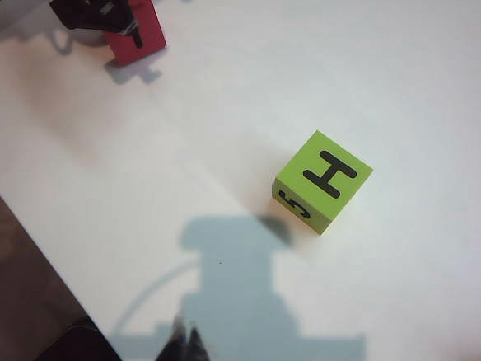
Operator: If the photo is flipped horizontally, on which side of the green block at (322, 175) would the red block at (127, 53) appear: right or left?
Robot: right
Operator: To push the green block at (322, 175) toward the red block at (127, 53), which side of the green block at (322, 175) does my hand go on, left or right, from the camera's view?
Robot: right
